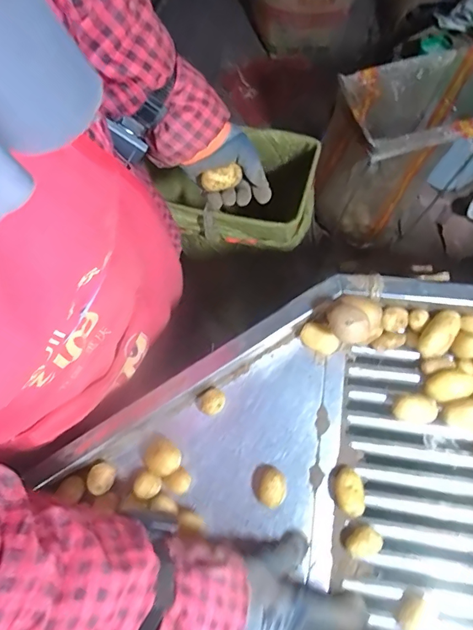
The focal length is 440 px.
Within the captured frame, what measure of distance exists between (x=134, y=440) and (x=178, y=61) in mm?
461

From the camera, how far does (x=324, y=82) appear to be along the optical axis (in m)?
1.701

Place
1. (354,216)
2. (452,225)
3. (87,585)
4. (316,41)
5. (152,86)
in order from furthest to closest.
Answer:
1. (316,41)
2. (452,225)
3. (354,216)
4. (152,86)
5. (87,585)

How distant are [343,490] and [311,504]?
5.1cm

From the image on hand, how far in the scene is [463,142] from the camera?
3.882ft

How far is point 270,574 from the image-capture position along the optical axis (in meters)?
0.459

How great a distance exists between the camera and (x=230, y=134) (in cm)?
54.6

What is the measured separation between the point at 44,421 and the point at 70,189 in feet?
1.051

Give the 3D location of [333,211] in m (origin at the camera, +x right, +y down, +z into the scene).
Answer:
(0.301, -0.321, 1.346)

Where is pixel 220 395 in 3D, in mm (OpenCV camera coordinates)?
(-21, 104, 566)

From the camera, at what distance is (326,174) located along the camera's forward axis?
1091mm

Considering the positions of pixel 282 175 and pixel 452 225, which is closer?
pixel 282 175

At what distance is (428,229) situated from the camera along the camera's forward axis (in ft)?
4.858

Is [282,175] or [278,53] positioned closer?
[282,175]

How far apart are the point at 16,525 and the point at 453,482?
47.7cm

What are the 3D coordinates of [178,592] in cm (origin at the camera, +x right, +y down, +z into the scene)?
(-5.1, 24.6, 38.5)

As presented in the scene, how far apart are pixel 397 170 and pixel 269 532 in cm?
83.3

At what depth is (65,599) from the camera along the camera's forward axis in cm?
31.0

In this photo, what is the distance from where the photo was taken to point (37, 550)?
298 mm

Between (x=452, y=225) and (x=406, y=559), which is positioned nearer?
(x=406, y=559)

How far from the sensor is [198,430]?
0.587 m

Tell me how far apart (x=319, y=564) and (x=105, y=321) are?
373 mm

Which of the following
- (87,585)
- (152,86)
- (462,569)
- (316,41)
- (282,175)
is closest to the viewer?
(87,585)
